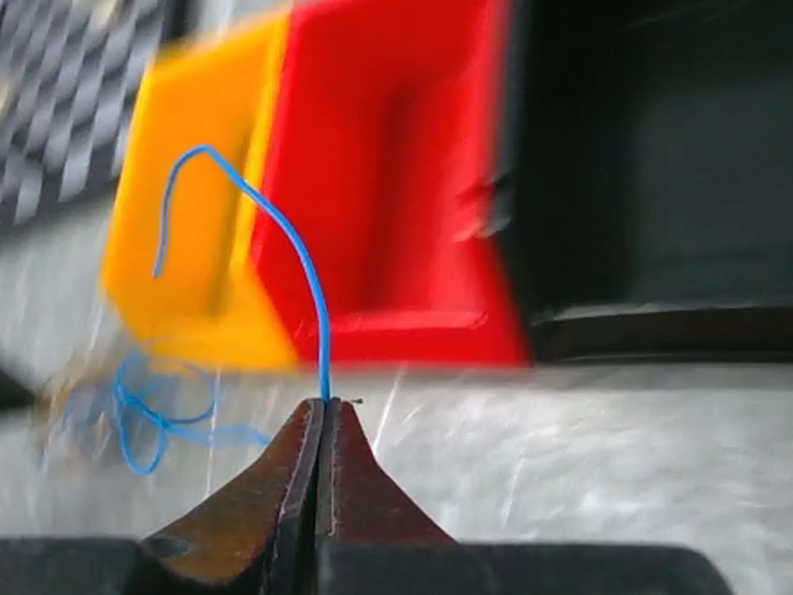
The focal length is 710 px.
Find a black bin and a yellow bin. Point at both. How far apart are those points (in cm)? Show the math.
Black bin: at (691, 206), depth ≈ 28.6 cm
Yellow bin: at (202, 83), depth ≈ 41.4 cm
Offset in the image plane ≈ 24.4 cm
Depth offset = 41.4 − 28.6 = 12.8 cm
Distance = √(offset in the image plane² + depth offset²) = √(24.4² + 12.8²) = 27.6 cm
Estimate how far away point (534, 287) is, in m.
0.27
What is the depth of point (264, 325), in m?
0.35
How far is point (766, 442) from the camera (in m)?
0.25
